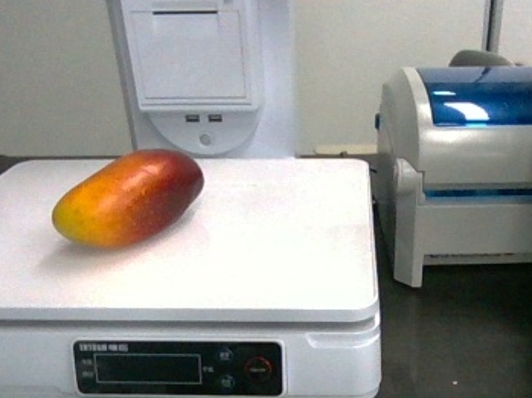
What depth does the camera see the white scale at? 0.381 m
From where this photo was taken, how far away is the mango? 0.426 m
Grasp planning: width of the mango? 0.058 m
